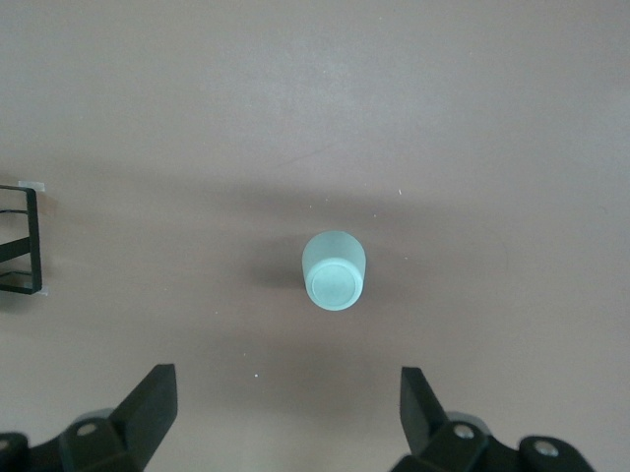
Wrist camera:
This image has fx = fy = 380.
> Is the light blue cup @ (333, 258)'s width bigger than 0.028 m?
yes
